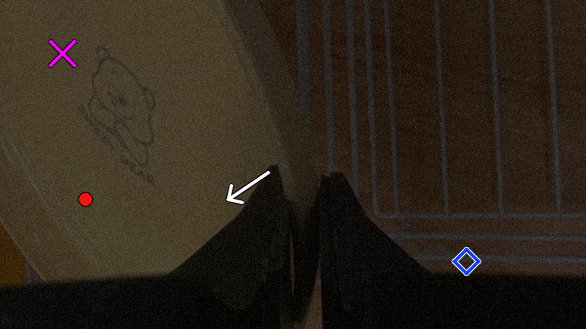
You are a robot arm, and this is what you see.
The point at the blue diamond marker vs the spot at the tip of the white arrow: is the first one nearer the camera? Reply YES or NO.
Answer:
NO
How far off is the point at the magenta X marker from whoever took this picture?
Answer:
19.5 cm
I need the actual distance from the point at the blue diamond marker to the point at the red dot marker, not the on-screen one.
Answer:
23.0 cm
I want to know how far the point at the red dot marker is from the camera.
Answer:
22.7 cm
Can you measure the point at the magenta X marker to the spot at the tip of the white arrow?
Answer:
8.1 cm
